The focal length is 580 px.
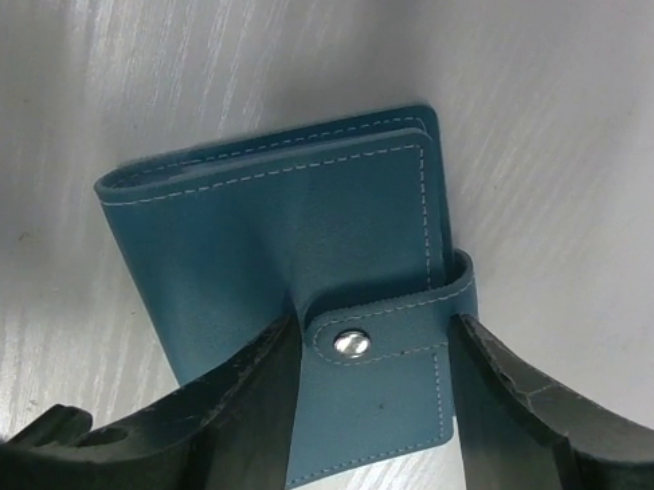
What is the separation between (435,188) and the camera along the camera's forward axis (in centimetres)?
13.3

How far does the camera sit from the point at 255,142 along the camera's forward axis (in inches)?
5.39

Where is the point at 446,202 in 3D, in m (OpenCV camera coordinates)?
(0.030, -0.011, 0.143)

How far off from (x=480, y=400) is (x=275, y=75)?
82 millimetres

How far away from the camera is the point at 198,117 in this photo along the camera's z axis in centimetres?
13.5

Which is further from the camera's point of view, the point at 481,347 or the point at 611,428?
the point at 481,347

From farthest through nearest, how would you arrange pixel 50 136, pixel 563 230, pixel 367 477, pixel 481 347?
pixel 367 477, pixel 563 230, pixel 50 136, pixel 481 347

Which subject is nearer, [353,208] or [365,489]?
[353,208]

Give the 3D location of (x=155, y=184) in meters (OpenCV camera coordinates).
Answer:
(-0.036, -0.013, 0.127)

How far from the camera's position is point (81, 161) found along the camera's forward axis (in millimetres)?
137

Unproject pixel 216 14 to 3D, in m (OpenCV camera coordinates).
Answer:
(-0.023, -0.048, 0.125)

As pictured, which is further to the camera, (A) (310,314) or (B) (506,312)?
(B) (506,312)

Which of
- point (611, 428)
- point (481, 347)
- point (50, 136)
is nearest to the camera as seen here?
point (611, 428)

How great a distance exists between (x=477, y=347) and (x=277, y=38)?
78 millimetres

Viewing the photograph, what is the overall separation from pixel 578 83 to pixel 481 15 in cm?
3.2

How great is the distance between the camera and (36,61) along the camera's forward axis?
12.6 centimetres

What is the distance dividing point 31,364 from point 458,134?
129mm

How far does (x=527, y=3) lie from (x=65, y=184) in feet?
0.374

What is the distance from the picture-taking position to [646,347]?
188 millimetres

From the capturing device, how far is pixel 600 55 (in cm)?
13.7

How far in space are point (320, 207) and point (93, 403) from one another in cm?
9.4

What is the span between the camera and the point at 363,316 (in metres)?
0.144

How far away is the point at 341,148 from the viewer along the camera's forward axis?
4.98 inches
